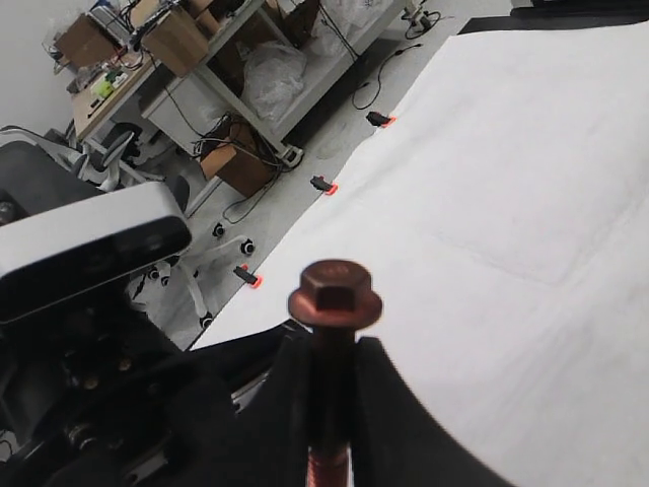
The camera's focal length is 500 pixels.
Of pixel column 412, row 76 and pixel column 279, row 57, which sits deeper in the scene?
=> Between pixel column 412, row 76 and pixel column 279, row 57, the more distant from the lens is pixel column 279, row 57.
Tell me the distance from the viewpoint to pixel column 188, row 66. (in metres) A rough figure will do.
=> The camera sees pixel column 188, row 66 at a depth of 2.1 meters.
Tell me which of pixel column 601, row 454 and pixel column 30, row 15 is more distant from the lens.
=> Comparing how far pixel column 601, row 454 and pixel column 30, row 15 are from the camera, the farther is pixel column 30, row 15.
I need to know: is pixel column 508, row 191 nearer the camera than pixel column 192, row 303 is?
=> Yes.
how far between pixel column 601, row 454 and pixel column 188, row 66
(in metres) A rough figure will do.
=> The distance separating pixel column 601, row 454 and pixel column 188, row 66 is roughly 2.1 meters.
